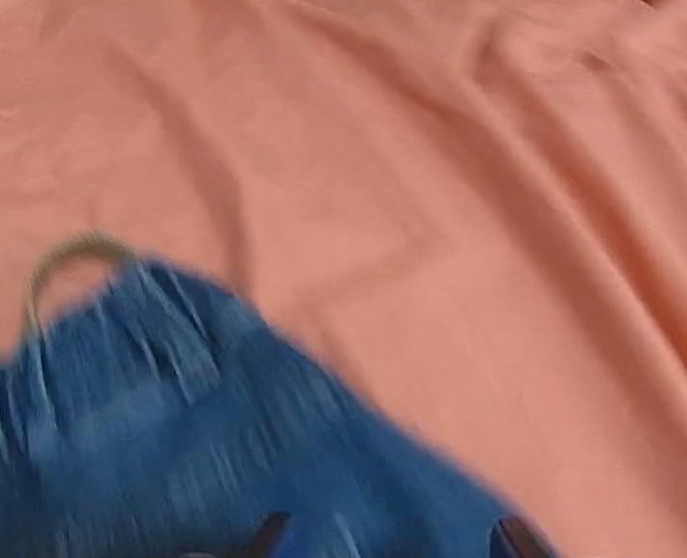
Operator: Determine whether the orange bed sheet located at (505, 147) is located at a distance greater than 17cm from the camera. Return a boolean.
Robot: True
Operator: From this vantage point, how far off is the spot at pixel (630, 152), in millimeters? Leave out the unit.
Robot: 397
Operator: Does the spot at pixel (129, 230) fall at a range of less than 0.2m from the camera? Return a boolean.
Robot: False
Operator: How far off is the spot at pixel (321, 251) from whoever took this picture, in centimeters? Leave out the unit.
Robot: 30
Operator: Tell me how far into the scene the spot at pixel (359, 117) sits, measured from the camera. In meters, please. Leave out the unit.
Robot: 0.36
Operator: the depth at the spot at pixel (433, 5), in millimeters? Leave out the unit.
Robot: 471
